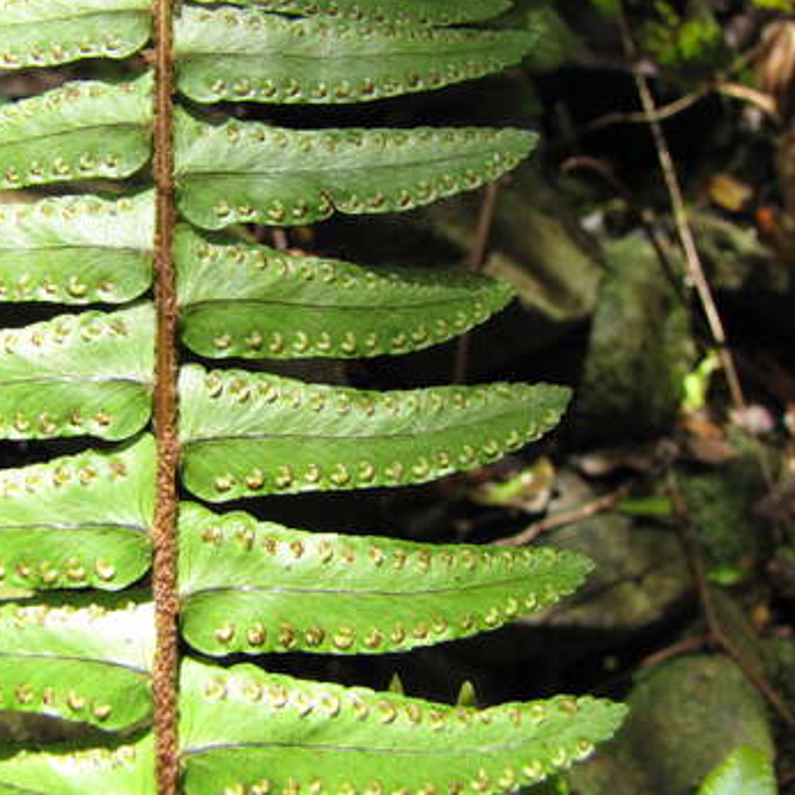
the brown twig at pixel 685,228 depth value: 11.8 inches.
